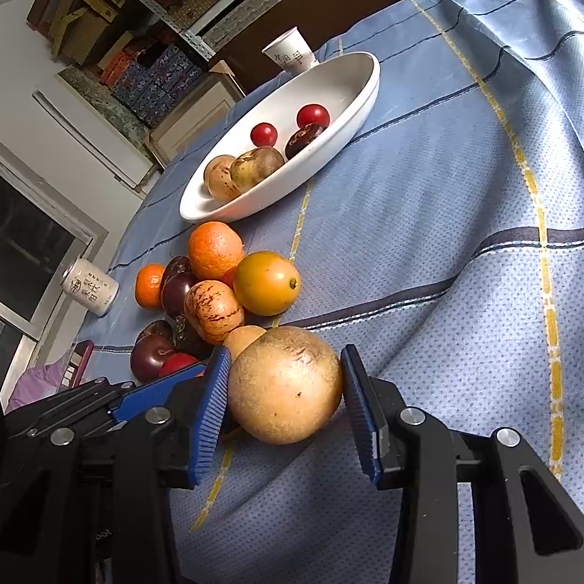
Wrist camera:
quick depth q: does the white paper cup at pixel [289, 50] need to go farther from the cam or closer to the cam to get to the yellow-orange round fruit at pixel [268, 283]?
A: farther
B: closer
Answer:
B
Is the yellow-orange round fruit at pixel [268, 283] over 1 inch across?
A: No
B: Yes
Answer:
B
From where the camera sits, is the white oval bowl at pixel [345, 84] farther or closer than the yellow-orange round fruit at pixel [268, 283]?
A: farther
B: closer
Answer:
A
